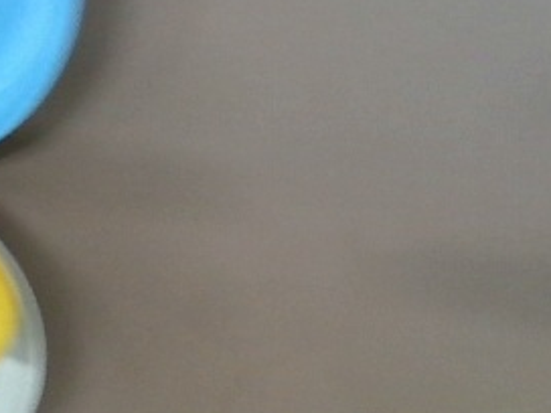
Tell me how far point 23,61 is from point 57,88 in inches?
1.31

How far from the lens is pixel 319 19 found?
352 millimetres

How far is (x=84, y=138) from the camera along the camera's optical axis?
0.379 m

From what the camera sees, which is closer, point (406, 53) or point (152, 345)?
point (406, 53)

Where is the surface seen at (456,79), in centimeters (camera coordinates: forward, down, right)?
(36.4, -5.8, 8.1)

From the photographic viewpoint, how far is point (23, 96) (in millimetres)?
336

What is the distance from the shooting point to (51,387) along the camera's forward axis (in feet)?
1.454

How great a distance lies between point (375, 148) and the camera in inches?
14.90

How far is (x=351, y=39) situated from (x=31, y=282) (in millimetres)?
211

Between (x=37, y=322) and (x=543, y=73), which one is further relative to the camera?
(x=37, y=322)

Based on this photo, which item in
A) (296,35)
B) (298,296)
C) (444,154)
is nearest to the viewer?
(296,35)

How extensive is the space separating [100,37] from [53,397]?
21.4 cm

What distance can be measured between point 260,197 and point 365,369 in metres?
0.112

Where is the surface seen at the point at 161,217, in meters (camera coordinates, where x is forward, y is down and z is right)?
(0.396, 0.005, -0.059)

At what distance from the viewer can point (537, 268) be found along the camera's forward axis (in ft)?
1.324

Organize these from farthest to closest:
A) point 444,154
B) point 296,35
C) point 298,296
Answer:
1. point 298,296
2. point 444,154
3. point 296,35

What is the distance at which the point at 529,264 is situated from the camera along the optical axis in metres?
0.403

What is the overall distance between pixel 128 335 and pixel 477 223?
0.621ft

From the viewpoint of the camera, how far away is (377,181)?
0.386 m

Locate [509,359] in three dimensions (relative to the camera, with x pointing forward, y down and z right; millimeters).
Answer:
(426, 77, 118)

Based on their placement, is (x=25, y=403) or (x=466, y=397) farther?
(x=466, y=397)

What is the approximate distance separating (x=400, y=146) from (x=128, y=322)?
0.171 m

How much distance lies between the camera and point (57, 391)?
445 mm
